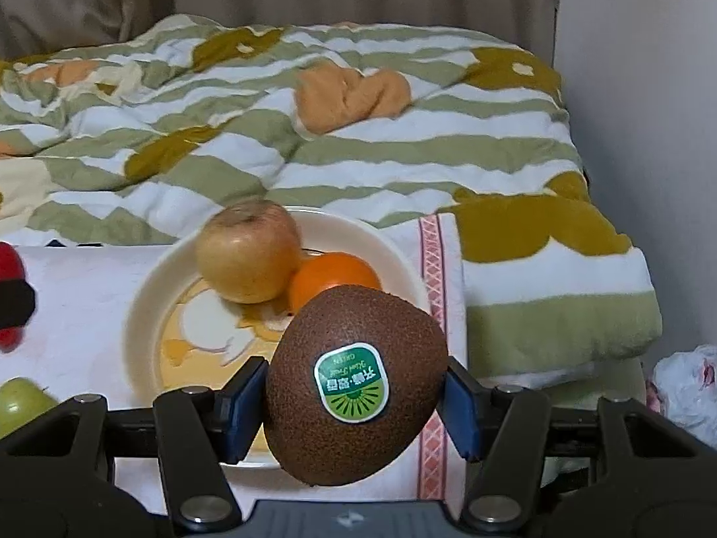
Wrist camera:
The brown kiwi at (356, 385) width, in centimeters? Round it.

4 cm.

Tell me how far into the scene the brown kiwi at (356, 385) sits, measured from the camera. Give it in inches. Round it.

5 in.

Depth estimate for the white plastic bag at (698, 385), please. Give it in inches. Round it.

21 in.

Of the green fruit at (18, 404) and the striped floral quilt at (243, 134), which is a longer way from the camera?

The striped floral quilt.

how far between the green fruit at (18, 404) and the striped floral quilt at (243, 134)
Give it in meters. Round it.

0.60 m.

